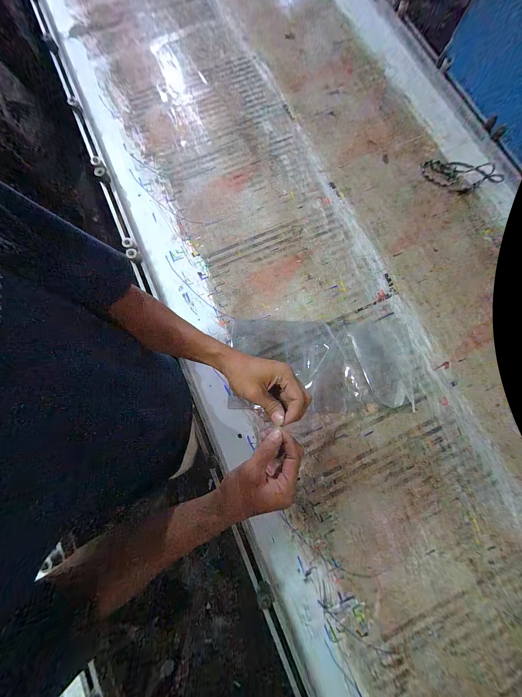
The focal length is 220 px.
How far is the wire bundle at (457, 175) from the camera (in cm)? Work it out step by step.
Opposite edges: (421, 174), (504, 179)
Real size ≈ 26.4 cm
Apparent size = √((504 − 421)² + (179 − 174)²) = 83 px
Depth = focal length × real size / apparent size = 220 × 26.4 / 83 = 70.0 cm
